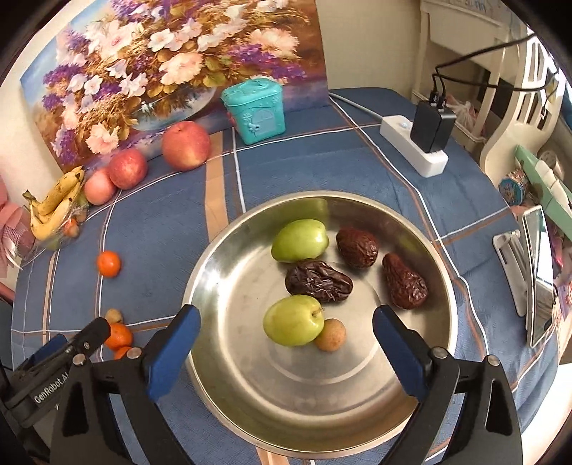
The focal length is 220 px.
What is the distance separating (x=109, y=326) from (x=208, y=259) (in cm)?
10.9

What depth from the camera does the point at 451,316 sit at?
131mm

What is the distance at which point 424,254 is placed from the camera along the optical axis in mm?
163

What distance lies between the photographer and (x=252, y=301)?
0.634 feet

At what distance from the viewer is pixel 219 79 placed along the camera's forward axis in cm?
26.5

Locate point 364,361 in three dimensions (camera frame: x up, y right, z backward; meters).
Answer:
(-0.096, 0.066, -0.156)

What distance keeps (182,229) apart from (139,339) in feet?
0.449

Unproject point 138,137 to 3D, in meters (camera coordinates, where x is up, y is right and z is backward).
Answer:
(0.196, -0.265, -0.295)

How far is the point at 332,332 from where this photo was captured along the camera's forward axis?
15.2 centimetres

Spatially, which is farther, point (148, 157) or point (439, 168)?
point (148, 157)

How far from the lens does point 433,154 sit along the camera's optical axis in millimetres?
220

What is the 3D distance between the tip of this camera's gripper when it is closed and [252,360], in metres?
0.077

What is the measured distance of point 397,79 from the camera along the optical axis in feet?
1.150

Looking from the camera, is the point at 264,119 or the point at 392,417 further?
the point at 264,119

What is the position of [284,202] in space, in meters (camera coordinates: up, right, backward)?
(0.040, 0.000, -0.202)

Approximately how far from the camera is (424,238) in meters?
0.165

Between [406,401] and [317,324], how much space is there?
99mm

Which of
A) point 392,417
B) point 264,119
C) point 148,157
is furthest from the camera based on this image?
point 148,157

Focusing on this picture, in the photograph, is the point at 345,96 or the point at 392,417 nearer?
the point at 392,417

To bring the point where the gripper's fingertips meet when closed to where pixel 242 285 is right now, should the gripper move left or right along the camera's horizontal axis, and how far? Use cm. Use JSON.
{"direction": "left", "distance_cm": 4.1}

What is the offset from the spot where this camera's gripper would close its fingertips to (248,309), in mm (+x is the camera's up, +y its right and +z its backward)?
(-21, -34, -61)

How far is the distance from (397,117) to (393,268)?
0.249 m

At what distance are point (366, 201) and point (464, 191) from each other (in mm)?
172

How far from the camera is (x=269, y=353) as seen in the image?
0.169 metres

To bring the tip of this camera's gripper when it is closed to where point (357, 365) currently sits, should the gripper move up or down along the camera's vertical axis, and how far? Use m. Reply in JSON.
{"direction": "down", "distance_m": 0.063}

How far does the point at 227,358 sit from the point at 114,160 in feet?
1.158

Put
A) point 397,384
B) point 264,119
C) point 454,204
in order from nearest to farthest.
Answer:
point 397,384, point 454,204, point 264,119
